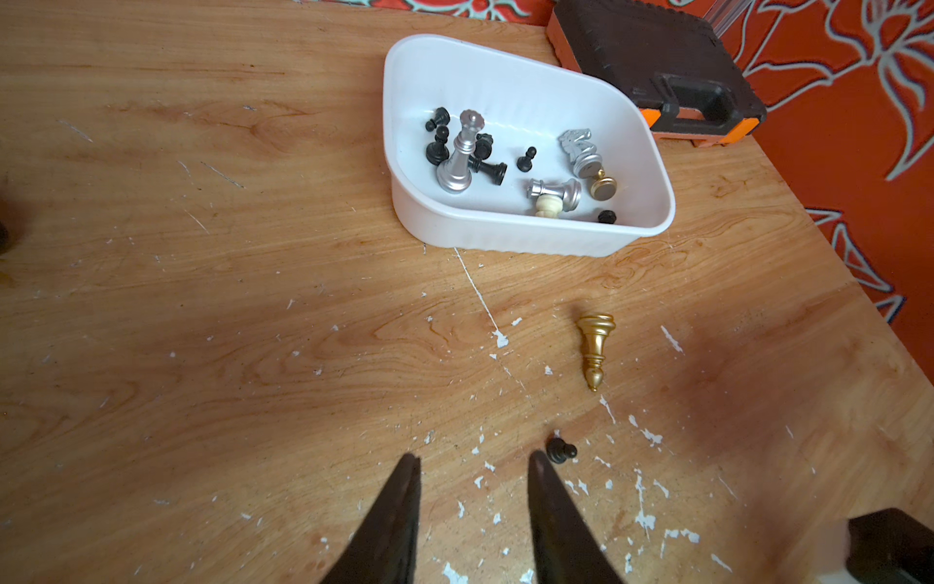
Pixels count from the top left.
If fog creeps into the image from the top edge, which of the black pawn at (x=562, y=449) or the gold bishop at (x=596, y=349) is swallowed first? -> the gold bishop
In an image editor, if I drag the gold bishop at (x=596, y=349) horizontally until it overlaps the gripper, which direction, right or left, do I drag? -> left
